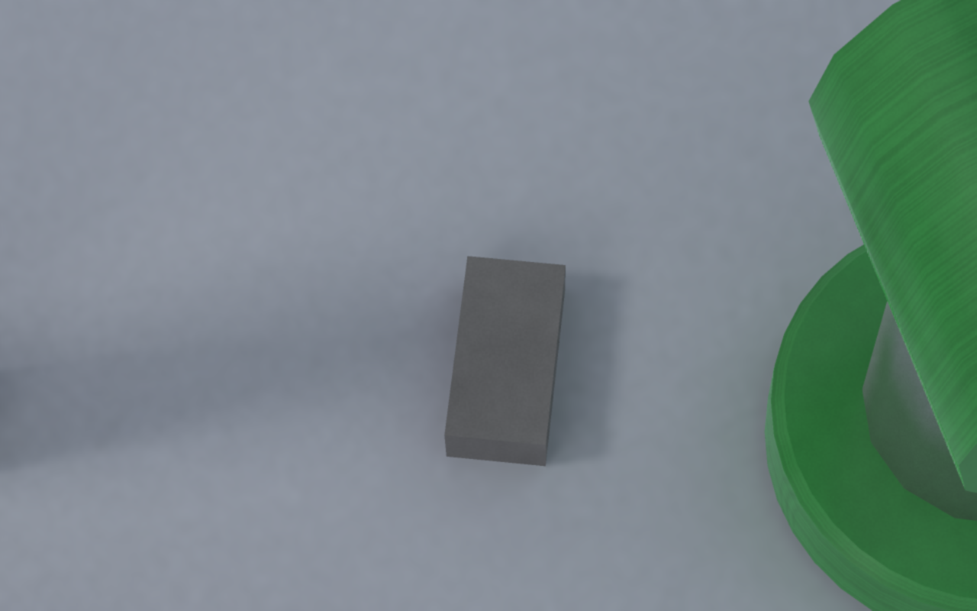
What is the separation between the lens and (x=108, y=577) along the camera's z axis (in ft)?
2.830

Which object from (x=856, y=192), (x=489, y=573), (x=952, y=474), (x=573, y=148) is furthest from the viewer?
(x=573, y=148)

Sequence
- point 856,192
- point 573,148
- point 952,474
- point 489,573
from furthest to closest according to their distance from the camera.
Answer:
point 573,148
point 489,573
point 952,474
point 856,192

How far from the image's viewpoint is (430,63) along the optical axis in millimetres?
943

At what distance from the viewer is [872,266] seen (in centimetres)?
86.6

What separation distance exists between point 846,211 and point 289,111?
0.662ft

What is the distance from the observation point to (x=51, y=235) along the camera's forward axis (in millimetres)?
916

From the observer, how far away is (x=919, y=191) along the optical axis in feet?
2.289

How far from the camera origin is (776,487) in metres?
0.861

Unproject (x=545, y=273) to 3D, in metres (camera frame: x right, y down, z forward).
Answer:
(0.019, -0.011, 0.885)

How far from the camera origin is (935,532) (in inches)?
32.54

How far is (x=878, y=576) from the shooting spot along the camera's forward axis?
2.703 ft

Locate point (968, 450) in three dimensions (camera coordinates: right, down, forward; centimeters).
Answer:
(12.7, 3.9, 69.0)

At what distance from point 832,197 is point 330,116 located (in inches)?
7.14

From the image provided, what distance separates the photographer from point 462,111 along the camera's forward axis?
3.065ft

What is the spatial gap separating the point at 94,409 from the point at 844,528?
0.258 metres

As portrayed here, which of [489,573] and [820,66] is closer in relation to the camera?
[489,573]

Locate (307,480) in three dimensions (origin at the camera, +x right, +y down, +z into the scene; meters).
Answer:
(-0.061, 0.059, 0.876)

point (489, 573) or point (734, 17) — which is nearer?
point (489, 573)

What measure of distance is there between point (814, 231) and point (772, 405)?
87mm

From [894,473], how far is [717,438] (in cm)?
7.0

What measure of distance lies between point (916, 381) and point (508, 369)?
0.508 feet
